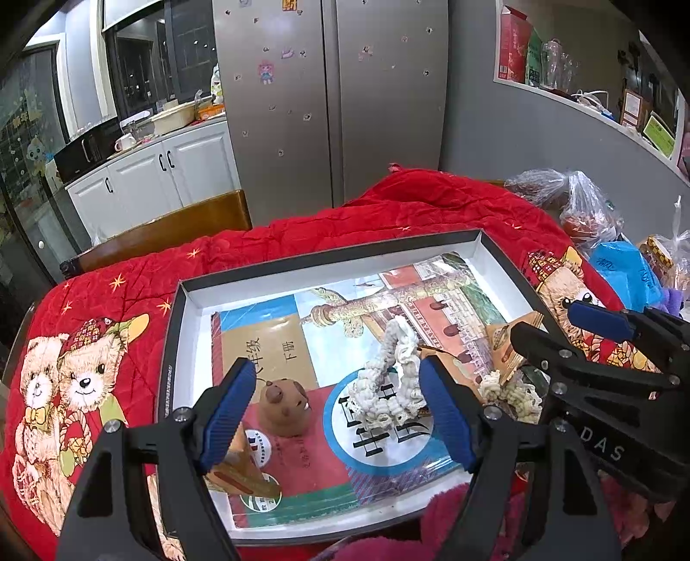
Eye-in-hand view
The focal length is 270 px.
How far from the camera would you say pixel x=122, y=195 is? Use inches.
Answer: 45.9 in
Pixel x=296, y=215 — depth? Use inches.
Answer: 45.7 in
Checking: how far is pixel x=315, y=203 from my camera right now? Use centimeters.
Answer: 114.4 cm
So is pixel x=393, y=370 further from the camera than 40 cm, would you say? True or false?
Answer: False
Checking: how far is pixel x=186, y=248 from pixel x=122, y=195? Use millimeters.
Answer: 1525 mm
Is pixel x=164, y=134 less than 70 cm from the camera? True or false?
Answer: False
